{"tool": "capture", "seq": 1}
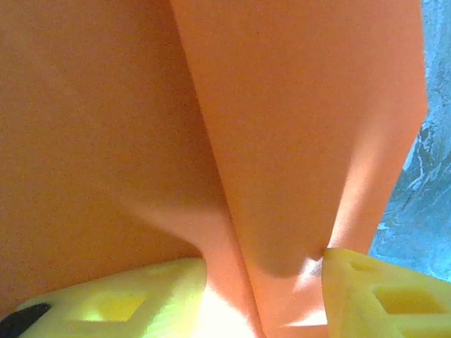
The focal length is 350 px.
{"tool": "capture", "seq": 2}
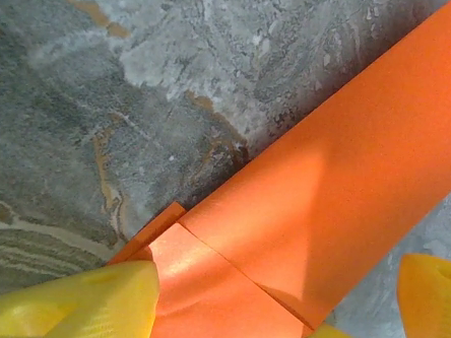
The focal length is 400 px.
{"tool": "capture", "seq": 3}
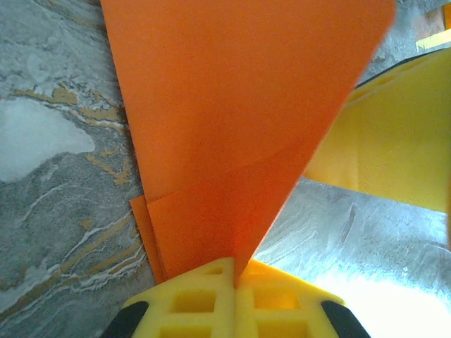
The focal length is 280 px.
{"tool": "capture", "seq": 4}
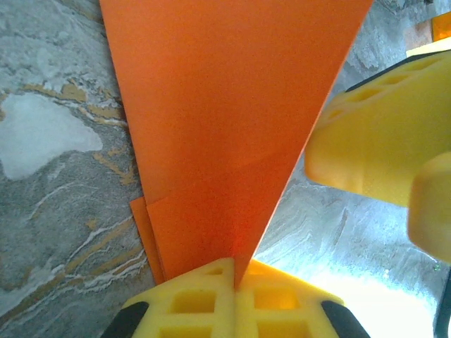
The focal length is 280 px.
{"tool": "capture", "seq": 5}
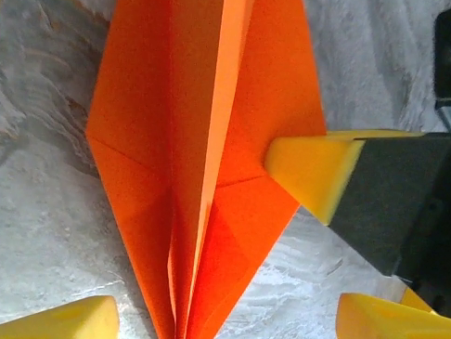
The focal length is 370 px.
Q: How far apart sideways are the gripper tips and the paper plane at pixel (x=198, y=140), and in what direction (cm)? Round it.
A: Around 1 cm to the left.
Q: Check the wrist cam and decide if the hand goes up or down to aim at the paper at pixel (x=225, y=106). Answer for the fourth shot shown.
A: Up.
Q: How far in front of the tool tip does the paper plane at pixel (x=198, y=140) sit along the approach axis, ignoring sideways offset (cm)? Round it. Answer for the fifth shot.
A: About 5 cm along the axis.
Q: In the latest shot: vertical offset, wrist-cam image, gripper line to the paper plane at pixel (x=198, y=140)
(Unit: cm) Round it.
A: I'd say 3 cm up.
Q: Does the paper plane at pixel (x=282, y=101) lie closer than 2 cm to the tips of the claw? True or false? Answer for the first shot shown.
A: False
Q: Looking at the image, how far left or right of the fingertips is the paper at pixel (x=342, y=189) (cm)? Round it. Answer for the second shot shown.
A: Just about 2 cm to the right.
